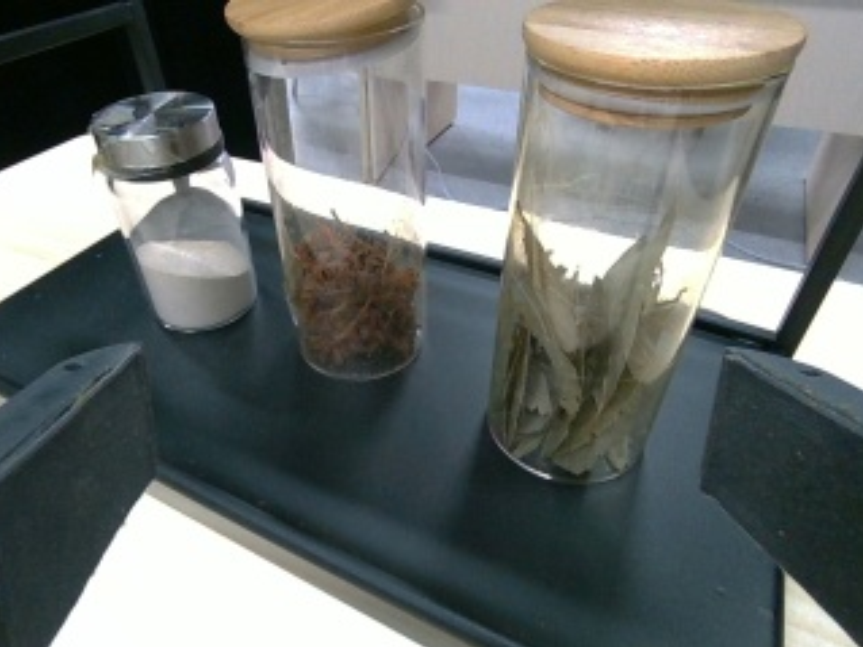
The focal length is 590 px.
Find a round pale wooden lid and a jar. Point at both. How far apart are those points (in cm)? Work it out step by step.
Round pale wooden lid: pixel (639, 44), depth ≈ 13.8 cm
Jar: pixel (160, 163), depth ≈ 25.1 cm
Gap in the image plane ≈ 15.3 cm
Depth gap = 25.1 - 13.8 = 11.3 cm
Straight-line distance = sqrt(gap in the image plane^2 + depth gap^2) = sqrt(15.3^2 + 11.3^2) = 19.0 cm
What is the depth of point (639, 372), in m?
0.196
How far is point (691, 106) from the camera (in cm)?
13.6
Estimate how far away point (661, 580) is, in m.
0.200
